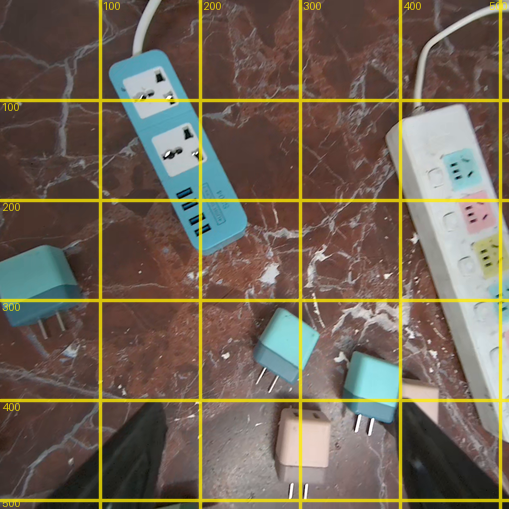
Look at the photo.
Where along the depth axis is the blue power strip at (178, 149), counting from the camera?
23.6 centimeters.
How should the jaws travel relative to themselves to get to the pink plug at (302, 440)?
Right: 2.0 centimeters, then down: 14.5 centimeters, then forward: 8.3 centimeters.
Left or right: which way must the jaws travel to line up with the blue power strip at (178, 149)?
Left.
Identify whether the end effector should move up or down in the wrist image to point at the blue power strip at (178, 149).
Up.
